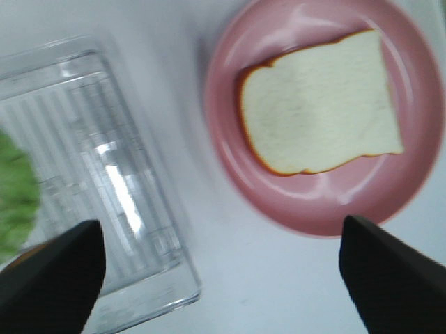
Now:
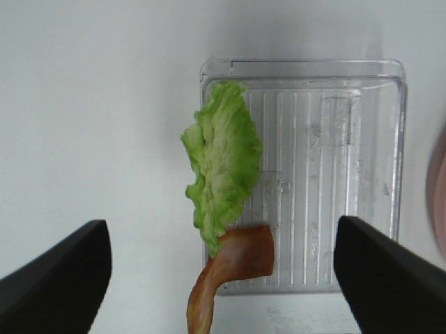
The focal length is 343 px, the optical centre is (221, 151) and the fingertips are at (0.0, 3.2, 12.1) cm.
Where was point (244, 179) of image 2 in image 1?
[22, 195]
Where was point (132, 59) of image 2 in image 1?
out of view
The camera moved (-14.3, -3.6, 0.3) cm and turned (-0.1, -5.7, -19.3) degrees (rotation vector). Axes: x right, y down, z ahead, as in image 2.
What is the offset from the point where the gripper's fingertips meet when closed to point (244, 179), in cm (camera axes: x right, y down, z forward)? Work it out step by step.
In image 1: (22, 195)
Lens distortion: small
With the camera's turn undone = (22, 195) rotated by (0.1, 5.7, 19.3) degrees = (62, 133)
Shift in x = 62 - 244 = -182 px
Pixels from centre = 62 - 221 = -159 px
Depth = (focal length × move right - pixels from centre × move ahead) / shift = (343 × (-14.3) - (-159) × 0.3) / (-182) = (-4904.9 - (-47.7)) / (-182) = -4857.2 / (-182) = 26.7 cm
Right of the camera = (x - centre x) × depth / focal length = (244 - 221) × 26.7 / 343 = 1.8 cm
Down from the camera = (y - centre y) × depth / focal length = (179 - 151) × 26.7 / 343 = 2.2 cm
From the fingertips = (right, down, depth) - fingertips = (1.8, 2.2, 26.7) - (0.0, 3.2, 12.1) = (1.8, -1.0, 14.6) cm
If I closed now, would that point be between the fingertips? no
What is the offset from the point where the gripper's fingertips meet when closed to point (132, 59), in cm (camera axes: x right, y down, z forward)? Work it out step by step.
In image 1: out of view, so can't triangulate
Depth by eye ≈ 25.9 cm
Right of the camera = (x - centre x) × depth / focal length = (132 - 221) × 25.9 / 343 = -6.7 cm
Down from the camera = (y - centre y) × depth / focal length = (59 - 151) × 25.9 / 343 = -6.9 cm
From the fingertips = (right, down, depth) - fingertips = (-6.7, -6.9, 25.9) - (0.0, 3.2, 12.1) = (-6.7, -10.1, 13.8) cm
If I closed now, would that point be between the fingertips? no
